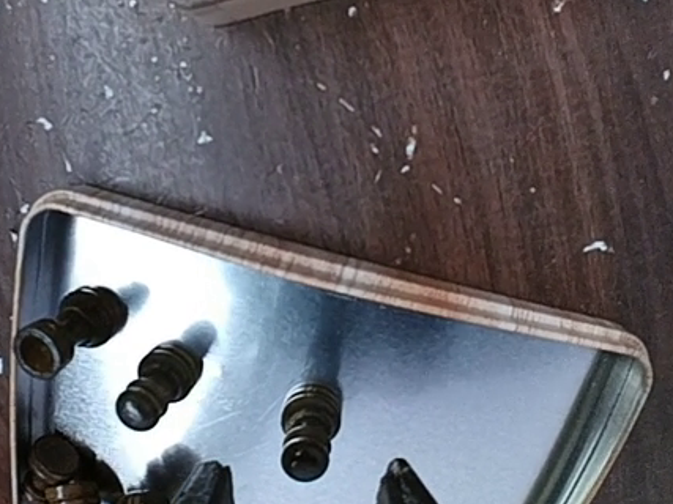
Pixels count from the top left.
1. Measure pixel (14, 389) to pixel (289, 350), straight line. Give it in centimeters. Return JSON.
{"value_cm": 7.9}
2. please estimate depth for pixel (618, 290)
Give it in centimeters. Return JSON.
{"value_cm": 13.1}
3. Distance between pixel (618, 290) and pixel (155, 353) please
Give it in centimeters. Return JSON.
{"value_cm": 12.4}
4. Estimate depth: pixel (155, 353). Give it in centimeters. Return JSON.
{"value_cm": 13.2}
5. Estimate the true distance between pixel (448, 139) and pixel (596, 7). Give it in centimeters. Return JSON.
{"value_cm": 5.3}
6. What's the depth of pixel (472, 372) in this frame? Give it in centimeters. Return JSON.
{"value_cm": 13.6}
